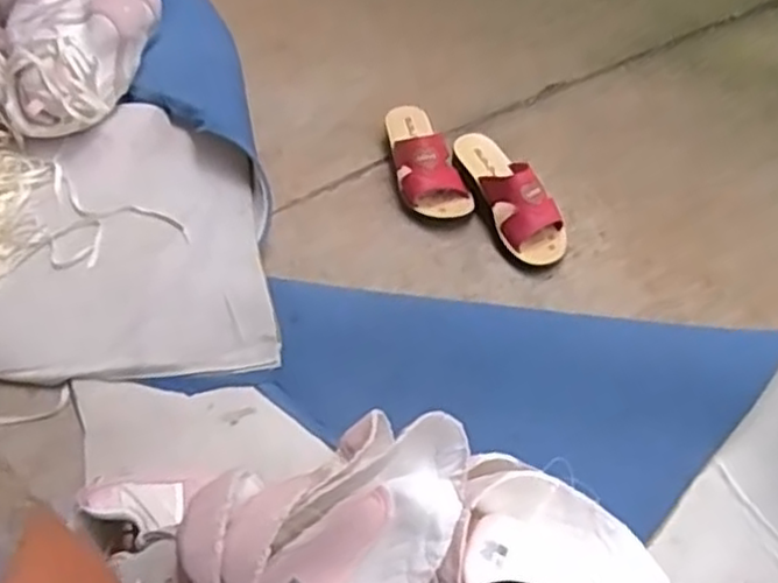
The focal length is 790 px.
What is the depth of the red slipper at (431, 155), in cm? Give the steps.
Opposite edges: (393, 108), (447, 219)
Actual span across the view ≈ 17.1 cm
Span in the image = √((447 - 393)² + (219 - 108)²) = 123 px
Depth = focal length × actual span / span in the image = 790 × 17.1 / 123 = 109.8 cm
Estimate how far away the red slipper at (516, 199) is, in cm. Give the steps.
Opposite edges: (478, 132), (550, 265)
Actual span across the view ≈ 19.9 cm
Span in the image = √((550 - 478)² + (265 - 132)²) = 151 px
Depth = focal length × actual span / span in the image = 790 × 19.9 / 151 = 104.1 cm
